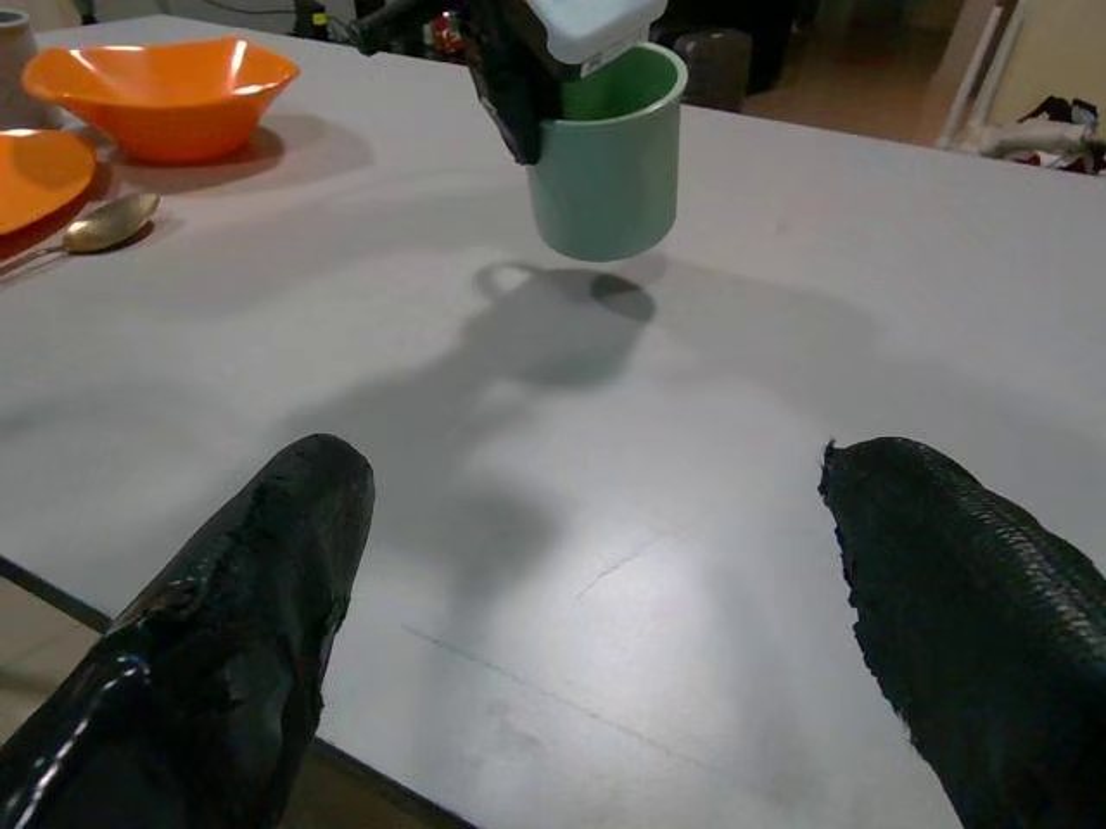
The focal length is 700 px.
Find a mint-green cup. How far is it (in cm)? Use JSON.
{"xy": [605, 177], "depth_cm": 31.7}
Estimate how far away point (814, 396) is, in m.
0.322
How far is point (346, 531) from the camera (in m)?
0.089
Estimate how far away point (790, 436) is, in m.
0.300
